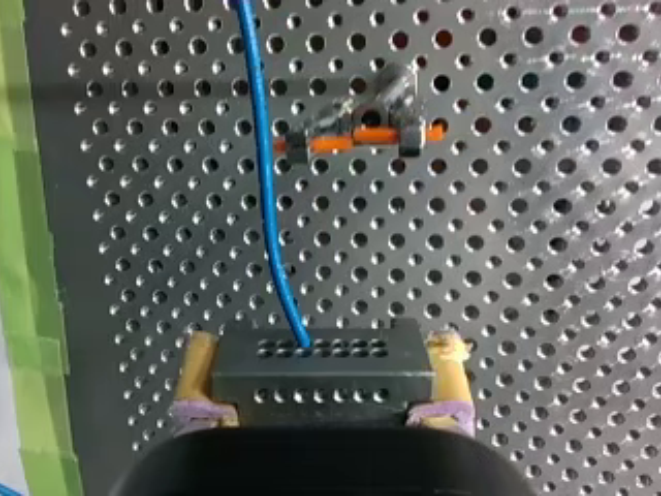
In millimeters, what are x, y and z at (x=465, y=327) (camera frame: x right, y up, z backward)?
(74, -44, -341)

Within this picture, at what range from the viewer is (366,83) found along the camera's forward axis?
11.58 inches

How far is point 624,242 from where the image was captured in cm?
30.9

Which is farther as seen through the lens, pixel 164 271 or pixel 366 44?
pixel 164 271

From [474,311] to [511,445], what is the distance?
8.7 cm

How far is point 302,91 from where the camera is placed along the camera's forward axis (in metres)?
0.297

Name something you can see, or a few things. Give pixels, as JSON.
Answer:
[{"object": "black connector", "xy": [321, 373]}]

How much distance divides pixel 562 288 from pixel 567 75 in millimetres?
106

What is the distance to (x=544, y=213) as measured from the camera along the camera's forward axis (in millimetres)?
311

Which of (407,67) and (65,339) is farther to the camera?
(65,339)

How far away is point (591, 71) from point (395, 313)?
0.154 m

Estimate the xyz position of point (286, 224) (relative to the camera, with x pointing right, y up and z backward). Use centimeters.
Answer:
(-2.4, 1.3, -33.6)

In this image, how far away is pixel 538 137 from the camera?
299 mm

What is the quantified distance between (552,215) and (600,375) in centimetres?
9.5

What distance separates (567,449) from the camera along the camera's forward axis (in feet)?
1.171

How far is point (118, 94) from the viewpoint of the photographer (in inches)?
12.32

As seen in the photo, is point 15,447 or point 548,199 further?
point 15,447

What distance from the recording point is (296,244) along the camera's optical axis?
0.340 meters
